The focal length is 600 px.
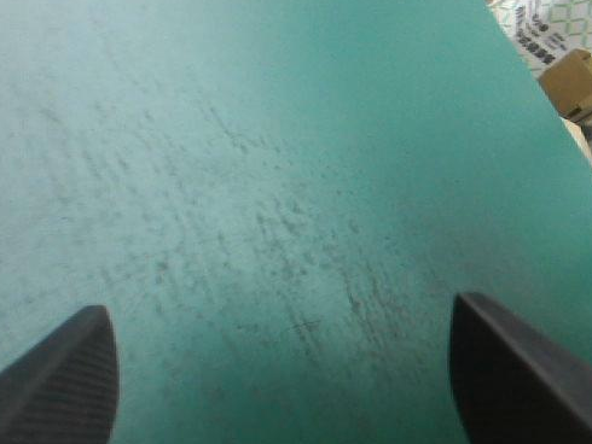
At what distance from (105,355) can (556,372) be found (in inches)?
3.01

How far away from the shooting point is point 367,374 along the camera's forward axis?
31.8 cm

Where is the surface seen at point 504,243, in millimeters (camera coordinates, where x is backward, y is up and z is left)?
(-512, -17, -174)

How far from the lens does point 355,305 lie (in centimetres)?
33.8

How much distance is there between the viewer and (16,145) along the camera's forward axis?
0.236m

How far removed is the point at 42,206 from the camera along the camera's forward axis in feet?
0.763

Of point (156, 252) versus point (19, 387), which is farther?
point (156, 252)

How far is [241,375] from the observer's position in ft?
0.859

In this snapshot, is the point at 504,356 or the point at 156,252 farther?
the point at 156,252

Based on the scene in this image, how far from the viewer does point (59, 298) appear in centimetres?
22.1

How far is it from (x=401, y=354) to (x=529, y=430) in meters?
0.260

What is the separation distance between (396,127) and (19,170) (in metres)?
0.316

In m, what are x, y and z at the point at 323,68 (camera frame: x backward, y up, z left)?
(-0.442, 0.115, -0.020)

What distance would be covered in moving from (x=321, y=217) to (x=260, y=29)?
146mm

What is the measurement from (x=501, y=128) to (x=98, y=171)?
1.665 ft

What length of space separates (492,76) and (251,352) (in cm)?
56.9

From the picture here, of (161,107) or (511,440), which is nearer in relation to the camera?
(511,440)

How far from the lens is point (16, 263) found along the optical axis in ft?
0.707

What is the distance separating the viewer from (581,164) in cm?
79.3

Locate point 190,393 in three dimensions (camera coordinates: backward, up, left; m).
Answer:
(-0.241, -0.068, 0.042)

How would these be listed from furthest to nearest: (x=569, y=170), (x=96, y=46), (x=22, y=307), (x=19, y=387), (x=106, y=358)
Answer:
(x=569, y=170), (x=96, y=46), (x=22, y=307), (x=106, y=358), (x=19, y=387)

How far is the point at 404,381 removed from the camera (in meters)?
0.335

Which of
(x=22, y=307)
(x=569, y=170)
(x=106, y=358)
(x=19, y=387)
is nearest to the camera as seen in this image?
(x=19, y=387)
